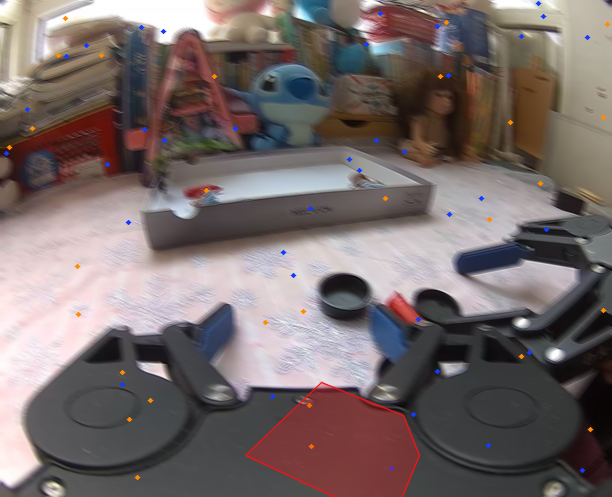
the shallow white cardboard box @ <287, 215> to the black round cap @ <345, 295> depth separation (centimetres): 7.5
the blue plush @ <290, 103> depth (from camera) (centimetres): 42.7
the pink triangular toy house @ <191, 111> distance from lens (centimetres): 39.2
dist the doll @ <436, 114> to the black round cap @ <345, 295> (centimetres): 55.8
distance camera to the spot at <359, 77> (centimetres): 56.2
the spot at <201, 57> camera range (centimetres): 34.1
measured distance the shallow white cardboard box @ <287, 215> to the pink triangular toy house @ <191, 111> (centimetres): 28.3
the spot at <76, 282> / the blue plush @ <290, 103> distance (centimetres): 39.6
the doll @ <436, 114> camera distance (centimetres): 54.5
